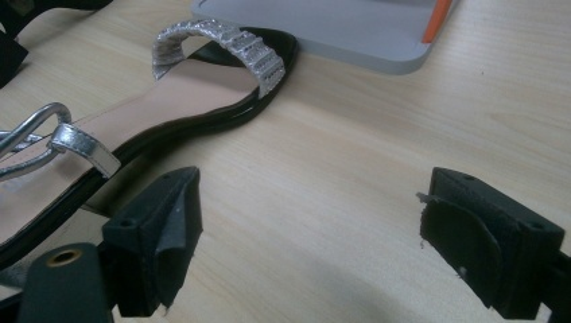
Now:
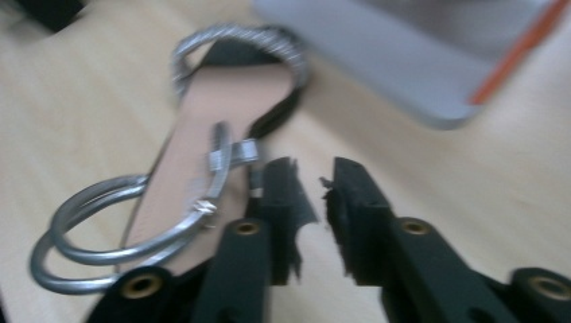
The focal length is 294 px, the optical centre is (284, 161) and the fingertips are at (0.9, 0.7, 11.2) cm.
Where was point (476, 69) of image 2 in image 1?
[420, 15]
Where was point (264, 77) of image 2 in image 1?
[231, 79]
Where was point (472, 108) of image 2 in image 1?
[426, 46]
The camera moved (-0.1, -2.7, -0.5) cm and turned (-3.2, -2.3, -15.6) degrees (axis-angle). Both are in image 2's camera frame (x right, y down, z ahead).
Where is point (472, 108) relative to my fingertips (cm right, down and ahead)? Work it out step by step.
In image 1: (426, 46)
Lens distortion: small
Corrected for the turn = (426, 46) rotated by (3.2, 2.3, 15.6) degrees = (473, 70)
Shift in y = 70 − 108 = -38 px
Pixels from centre = 70 − 161 = -91 px
Depth = (focal length × move down − pixels from centre × move ahead) ÷ shift = (294 × (-2.7) − (-91) × (-0.5)) ÷ (-38) = (-793.8 − 45.5) ÷ (-38) = -839.3 ÷ (-38) = 22.1 cm
Right of the camera = (x − centre x) × depth ÷ focal length = (472 − 284) × 22.1 ÷ 294 = 14.1 cm
Down from the camera = (y − centre y) × depth ÷ focal length = (108 − 161) × 22.1 ÷ 294 = -4.0 cm
From the fingertips = (right, down, depth) − fingertips = (14.1, -4.0, 22.1) − (0.9, 0.7, 11.2) = (13.2, -4.7, 10.9) cm
Between the fingers? no
